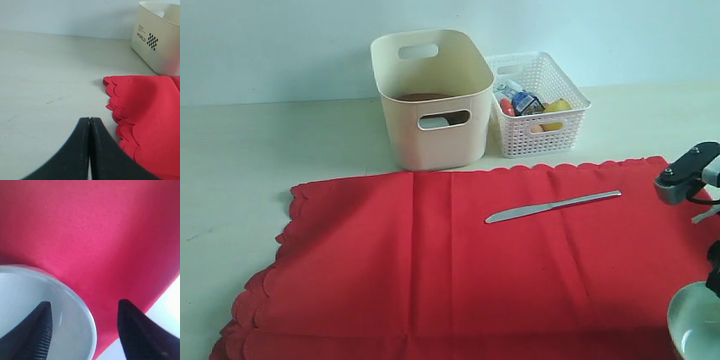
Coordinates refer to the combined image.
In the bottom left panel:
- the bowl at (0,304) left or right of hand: left
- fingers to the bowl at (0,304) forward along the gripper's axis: 5 centimetres
